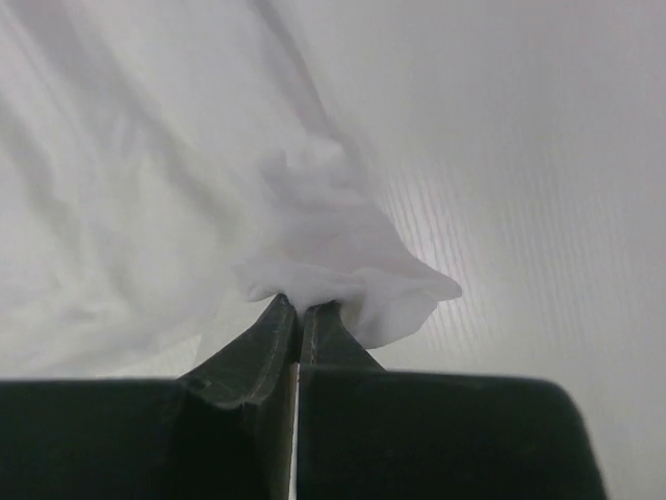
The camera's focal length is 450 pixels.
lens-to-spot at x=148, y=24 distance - 0.25 metres.
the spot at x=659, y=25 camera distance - 0.24 metres.
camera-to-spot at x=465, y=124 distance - 0.25 metres.
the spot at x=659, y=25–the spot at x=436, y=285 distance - 0.18 metres.
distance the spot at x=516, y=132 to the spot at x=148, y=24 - 0.22 metres.
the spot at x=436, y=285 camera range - 0.26 metres.
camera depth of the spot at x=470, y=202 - 0.25 metres.
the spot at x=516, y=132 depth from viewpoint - 0.25 metres.
